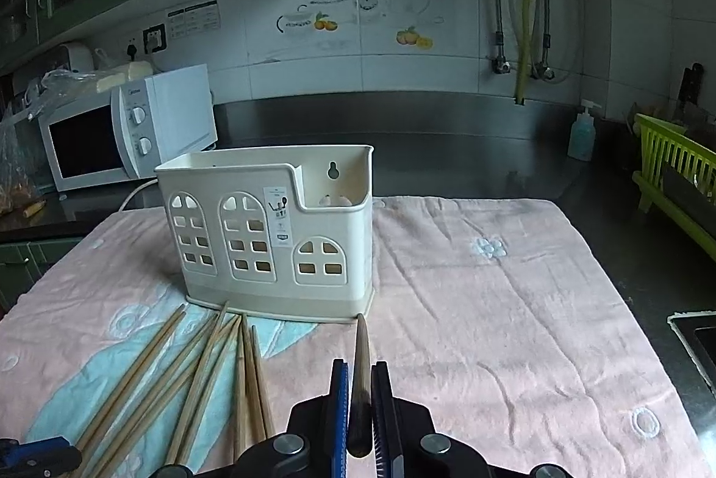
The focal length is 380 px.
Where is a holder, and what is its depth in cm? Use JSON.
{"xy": [269, 234], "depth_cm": 29.8}
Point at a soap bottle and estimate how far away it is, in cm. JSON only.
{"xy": [582, 135], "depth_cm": 78.0}
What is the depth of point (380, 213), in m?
0.513
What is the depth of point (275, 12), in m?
0.845
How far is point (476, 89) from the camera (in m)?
0.928
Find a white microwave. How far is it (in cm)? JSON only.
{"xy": [124, 138], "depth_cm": 70.1}
